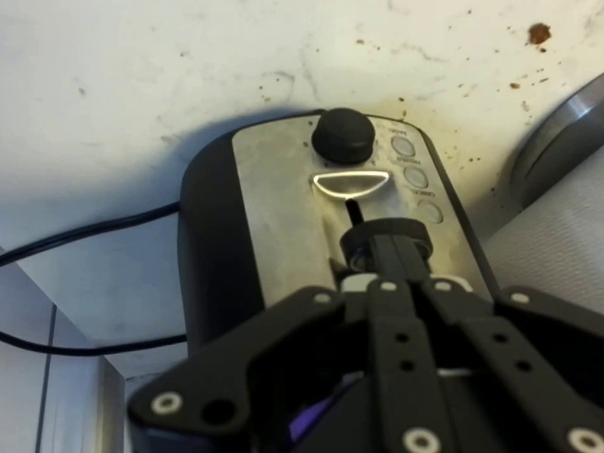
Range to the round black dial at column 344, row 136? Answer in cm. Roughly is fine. ~21cm.
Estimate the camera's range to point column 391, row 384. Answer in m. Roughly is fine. ~0.08m.
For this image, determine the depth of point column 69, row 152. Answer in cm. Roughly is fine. ~25cm.
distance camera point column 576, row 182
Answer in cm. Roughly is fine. ~31cm.
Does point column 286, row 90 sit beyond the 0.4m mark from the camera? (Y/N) N.
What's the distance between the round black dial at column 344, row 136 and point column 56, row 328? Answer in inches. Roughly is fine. ~19in.
